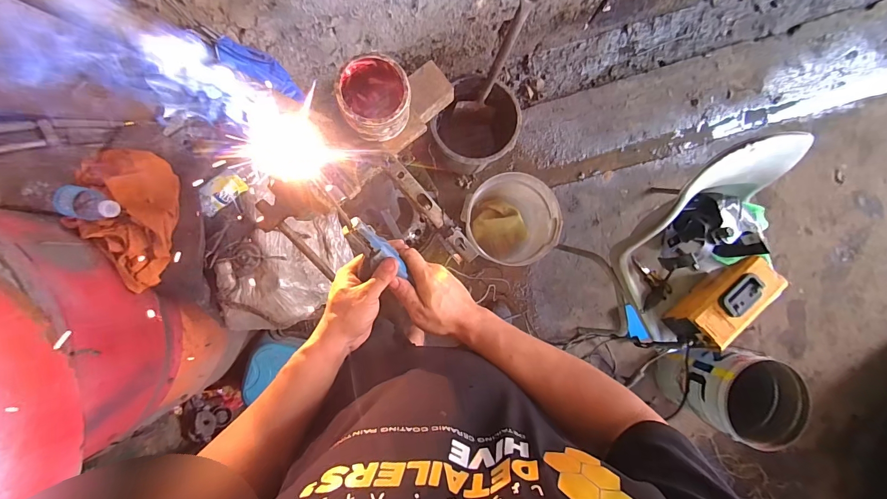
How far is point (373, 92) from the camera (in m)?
0.52
